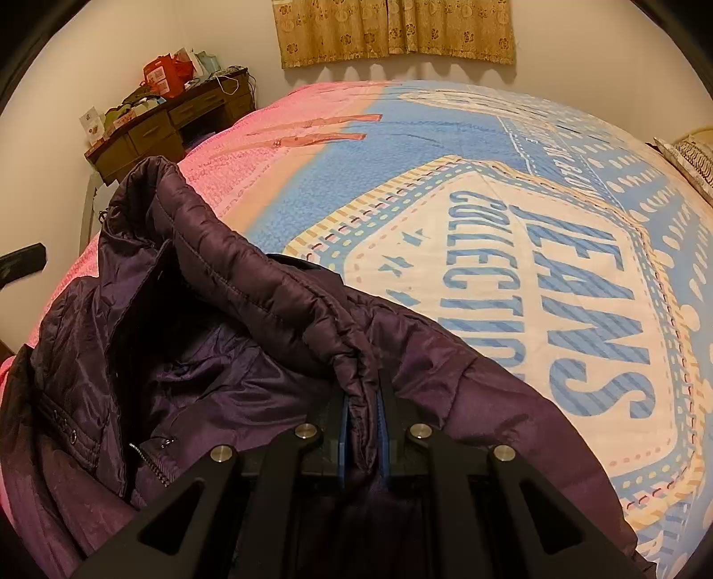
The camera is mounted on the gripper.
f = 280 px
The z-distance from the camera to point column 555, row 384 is 10.9 centimeters.
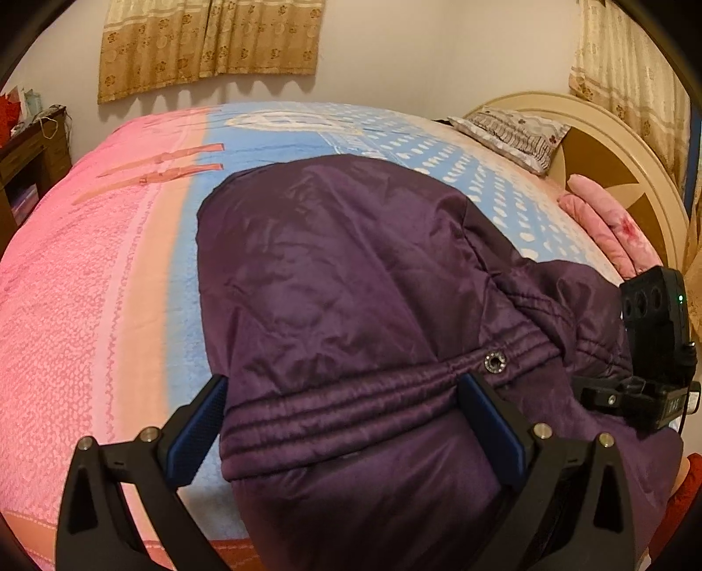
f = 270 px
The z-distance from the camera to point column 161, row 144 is 50.4 centimeters.
